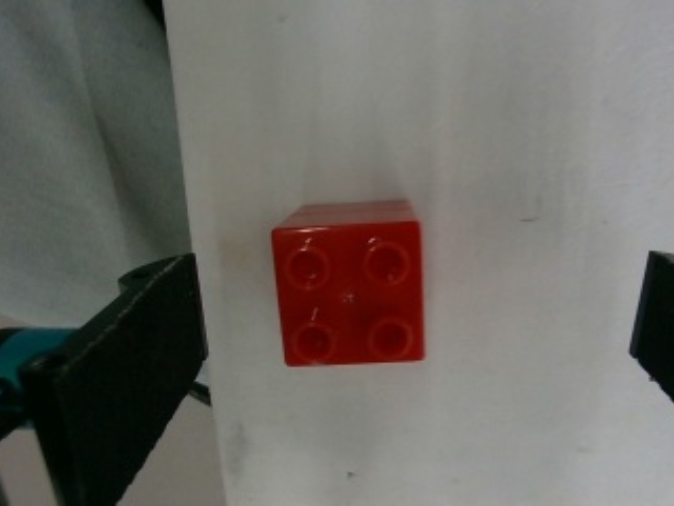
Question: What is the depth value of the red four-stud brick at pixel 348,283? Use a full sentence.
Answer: The scene depth at the red four-stud brick at pixel 348,283 is 9.7 cm.

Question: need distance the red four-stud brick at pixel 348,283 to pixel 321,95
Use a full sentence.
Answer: Measured point to point, the red four-stud brick at pixel 348,283 and pixel 321,95 are 5.8 cm apart.

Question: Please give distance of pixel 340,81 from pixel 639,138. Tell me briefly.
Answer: The estimated distance from pixel 639,138 to pixel 340,81 is 8.7 cm.

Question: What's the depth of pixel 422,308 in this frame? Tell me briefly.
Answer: Pixel 422,308 is at a depth of 9.7 cm.

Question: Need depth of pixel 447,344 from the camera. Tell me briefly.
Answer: Along the camera's viewing axis, pixel 447,344 is 14.0 cm out.

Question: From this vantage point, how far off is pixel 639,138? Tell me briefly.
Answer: The distance between the lens and pixel 639,138 is 12.5 cm.

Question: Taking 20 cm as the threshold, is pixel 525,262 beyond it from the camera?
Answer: No.

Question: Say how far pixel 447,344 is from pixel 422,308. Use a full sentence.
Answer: Pixel 422,308 lies at a distance from pixel 447,344 of about 4.9 cm.

